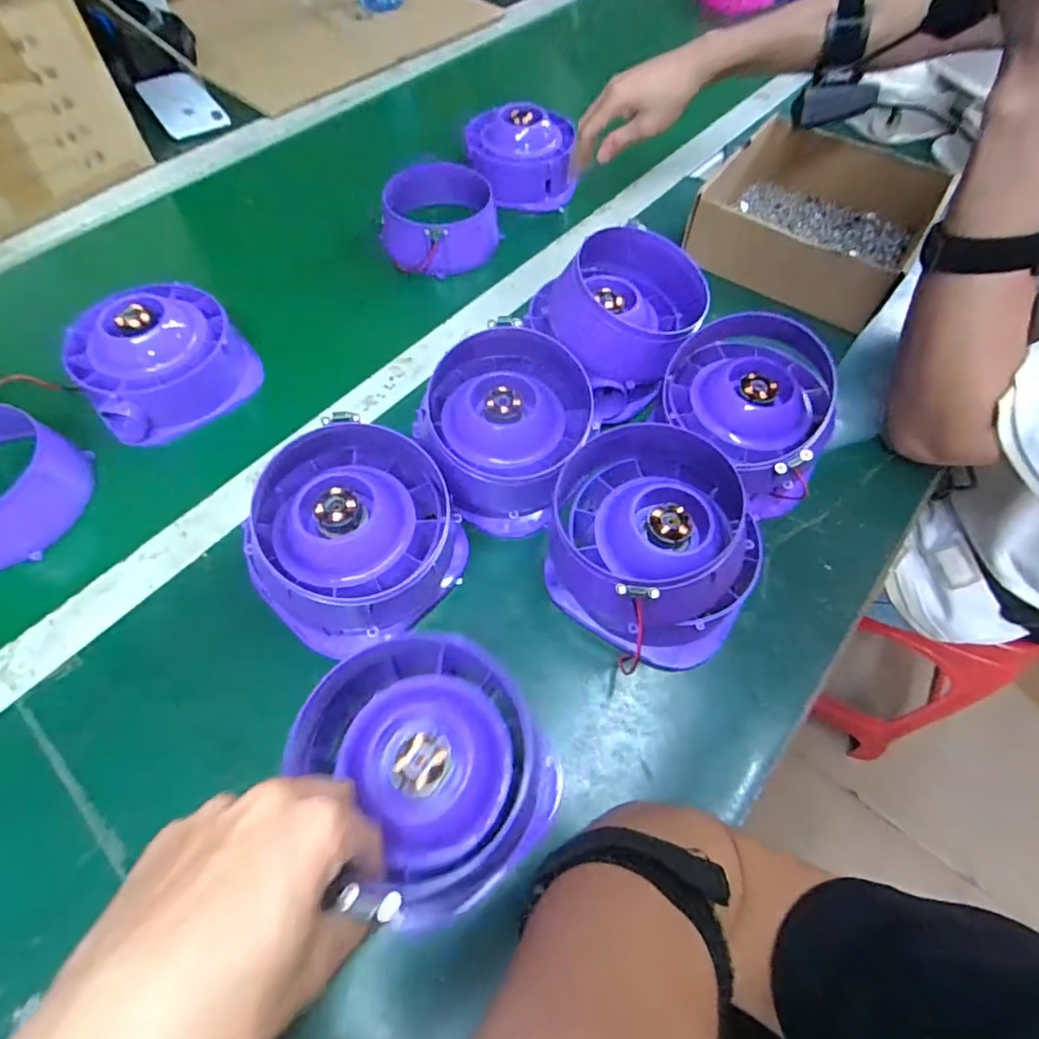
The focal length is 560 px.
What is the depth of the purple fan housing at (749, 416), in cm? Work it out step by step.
Opposite edges: (678, 349), (808, 488)
Real size ≈ 15.2 cm
Apparent size = √((808 - 678)² + (488 - 349)²) = 190 px
Depth = focal length × real size / apparent size = 560 × 15.2 / 190 = 44.8 cm
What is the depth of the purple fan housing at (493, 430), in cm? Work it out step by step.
Opposite edges: (549, 336), (458, 514)
Real size ≈ 15.2 cm
Apparent size = √((549 - 458)² + (514 - 336)²) = 200 px
Depth = focal length × real size / apparent size = 560 × 15.2 / 200 = 42.6 cm
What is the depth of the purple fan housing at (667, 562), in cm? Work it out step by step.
Opposite edges: (656, 423), (656, 668)
Real size ≈ 17.2 cm
Apparent size = 668 - 423 = 245 px
Depth = focal length × real size / apparent size = 560 × 17.2 / 245 = 39.3 cm
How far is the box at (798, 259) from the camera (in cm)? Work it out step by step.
Opposite edges: (713, 176), (912, 263)
Real size ≈ 22.9 cm
Apparent size = √((912 - 713)² + (263 - 176)²) = 217 px
Depth = focal length × real size / apparent size = 560 × 22.9 / 217 = 59.1 cm
